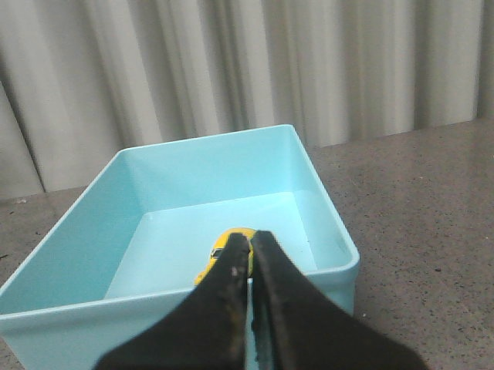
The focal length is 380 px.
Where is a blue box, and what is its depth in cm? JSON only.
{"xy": [216, 173], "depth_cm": 52.5}
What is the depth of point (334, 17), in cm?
62.0
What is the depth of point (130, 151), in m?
0.506
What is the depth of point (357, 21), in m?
0.653
